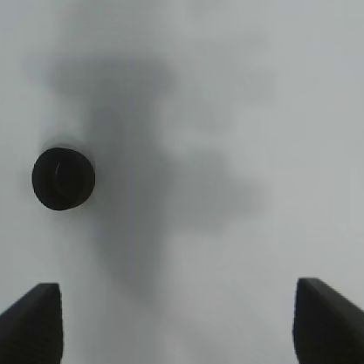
Determine the physical width of the teacup at 63,179.
[A] 4.4 centimeters
[B] 1.9 centimeters
[C] 2.9 centimeters
[D] 6.8 centimeters
Answer:
A
i need the depth for the teacup at 63,179
[A] 14.4 centimeters
[B] 68.2 centimeters
[C] 31.3 centimeters
Answer:
C
